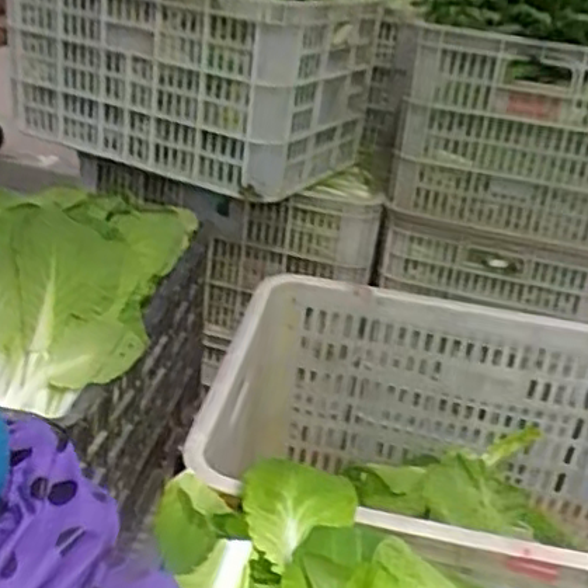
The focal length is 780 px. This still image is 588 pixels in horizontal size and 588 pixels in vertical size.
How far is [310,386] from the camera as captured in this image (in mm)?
1053

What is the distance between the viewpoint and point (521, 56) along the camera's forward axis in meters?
1.134

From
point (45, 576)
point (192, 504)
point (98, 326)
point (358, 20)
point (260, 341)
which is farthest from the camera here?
point (358, 20)

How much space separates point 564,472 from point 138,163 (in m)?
0.797

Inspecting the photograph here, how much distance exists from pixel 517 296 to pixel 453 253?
0.158 m

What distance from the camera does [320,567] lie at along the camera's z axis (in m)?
0.546

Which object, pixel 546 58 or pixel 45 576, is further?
pixel 546 58

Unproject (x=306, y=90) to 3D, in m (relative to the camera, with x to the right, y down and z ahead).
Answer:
(0.019, -0.313, 1.204)

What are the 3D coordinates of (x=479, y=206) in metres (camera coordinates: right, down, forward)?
(0.306, -0.144, 1.300)

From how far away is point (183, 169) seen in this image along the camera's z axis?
124.3cm

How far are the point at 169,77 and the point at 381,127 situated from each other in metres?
0.578

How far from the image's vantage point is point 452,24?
1.144 meters

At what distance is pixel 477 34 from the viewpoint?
1.105 metres

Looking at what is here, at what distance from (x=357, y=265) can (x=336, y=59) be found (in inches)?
13.83

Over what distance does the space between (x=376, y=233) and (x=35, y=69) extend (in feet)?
2.099

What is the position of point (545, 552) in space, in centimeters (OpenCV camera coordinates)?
(20.3, 20.9, 63.8)

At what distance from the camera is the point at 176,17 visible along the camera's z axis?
1138mm

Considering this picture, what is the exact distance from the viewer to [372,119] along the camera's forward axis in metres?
1.628

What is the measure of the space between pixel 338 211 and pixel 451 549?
762 mm

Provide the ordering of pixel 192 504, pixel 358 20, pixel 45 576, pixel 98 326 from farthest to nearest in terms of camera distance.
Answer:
pixel 358 20
pixel 98 326
pixel 192 504
pixel 45 576

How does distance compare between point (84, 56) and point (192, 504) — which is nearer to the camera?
point (192, 504)

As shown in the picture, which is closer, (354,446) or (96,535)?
(96,535)

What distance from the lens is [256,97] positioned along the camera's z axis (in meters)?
1.142
